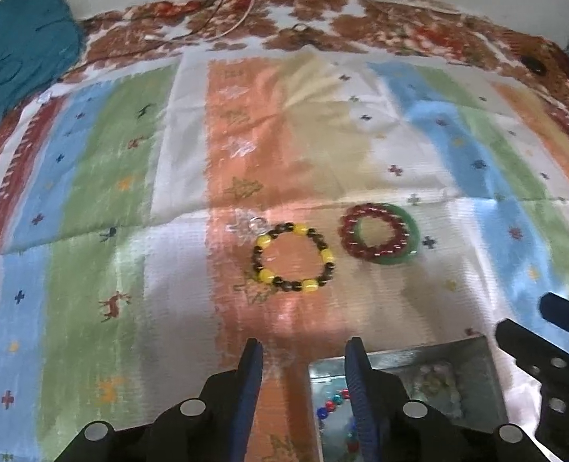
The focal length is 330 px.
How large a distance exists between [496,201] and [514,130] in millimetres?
277

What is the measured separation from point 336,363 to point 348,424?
0.06 meters

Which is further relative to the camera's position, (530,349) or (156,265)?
(156,265)

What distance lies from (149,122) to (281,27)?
42.5 cm

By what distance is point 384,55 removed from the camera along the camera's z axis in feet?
2.03

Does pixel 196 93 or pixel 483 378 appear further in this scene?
pixel 196 93

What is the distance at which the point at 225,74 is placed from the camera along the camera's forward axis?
0.51 m

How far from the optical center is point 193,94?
46.8cm

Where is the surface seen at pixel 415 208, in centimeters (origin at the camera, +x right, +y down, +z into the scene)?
(14.9, -2.9, 35.0)

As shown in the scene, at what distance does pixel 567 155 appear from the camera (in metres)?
0.50

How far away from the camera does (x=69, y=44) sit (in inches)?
22.34

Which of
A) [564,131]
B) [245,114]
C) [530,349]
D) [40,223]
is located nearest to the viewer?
[530,349]

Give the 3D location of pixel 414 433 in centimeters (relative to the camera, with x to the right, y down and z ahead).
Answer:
(3.1, 4.8, 6.3)

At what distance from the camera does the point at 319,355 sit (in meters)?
0.26

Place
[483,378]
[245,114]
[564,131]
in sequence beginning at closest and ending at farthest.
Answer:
[483,378] < [245,114] < [564,131]

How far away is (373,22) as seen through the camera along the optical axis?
692 millimetres

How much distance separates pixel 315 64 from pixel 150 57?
337 mm

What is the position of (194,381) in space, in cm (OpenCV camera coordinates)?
(-7.2, 11.6, 22.8)

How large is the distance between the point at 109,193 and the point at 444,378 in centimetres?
40.4

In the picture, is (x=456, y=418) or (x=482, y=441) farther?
(x=456, y=418)

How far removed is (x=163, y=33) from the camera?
0.62m

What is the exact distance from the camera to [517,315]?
0.28m

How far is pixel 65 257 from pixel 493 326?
0.45 metres
